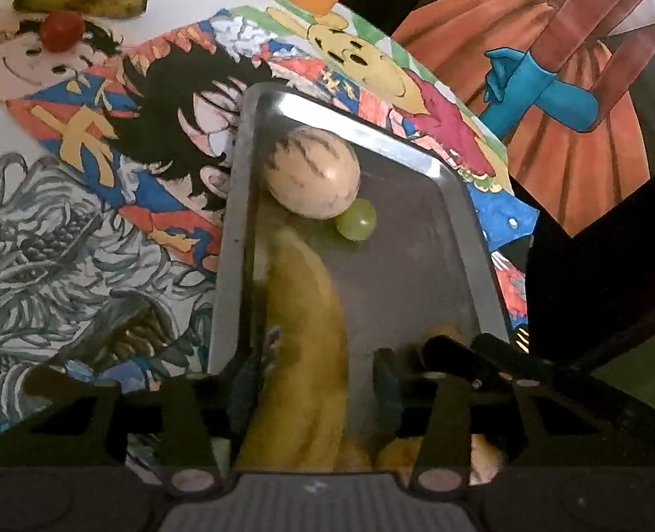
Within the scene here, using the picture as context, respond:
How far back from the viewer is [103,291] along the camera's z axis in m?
0.153

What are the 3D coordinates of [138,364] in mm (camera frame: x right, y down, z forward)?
(-71, 37, 144)

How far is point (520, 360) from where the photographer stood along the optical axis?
0.187 meters

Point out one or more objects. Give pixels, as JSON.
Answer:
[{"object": "banana", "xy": [306, 345]}]

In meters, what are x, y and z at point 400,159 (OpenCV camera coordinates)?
(0.062, -0.089, 0.343)

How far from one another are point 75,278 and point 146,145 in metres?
0.094

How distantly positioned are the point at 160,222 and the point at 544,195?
851mm

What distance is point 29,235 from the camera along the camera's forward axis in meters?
0.142

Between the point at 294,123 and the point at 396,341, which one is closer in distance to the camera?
the point at 396,341

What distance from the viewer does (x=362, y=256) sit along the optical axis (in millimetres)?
257

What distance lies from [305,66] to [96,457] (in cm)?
35.8

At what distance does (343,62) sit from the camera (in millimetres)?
424

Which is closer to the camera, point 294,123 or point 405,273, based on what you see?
point 405,273

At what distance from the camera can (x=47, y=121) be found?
172 mm

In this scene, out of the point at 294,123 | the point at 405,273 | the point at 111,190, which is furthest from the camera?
the point at 294,123

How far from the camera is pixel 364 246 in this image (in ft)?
0.861

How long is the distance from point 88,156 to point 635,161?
937 mm

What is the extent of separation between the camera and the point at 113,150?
19.3 cm
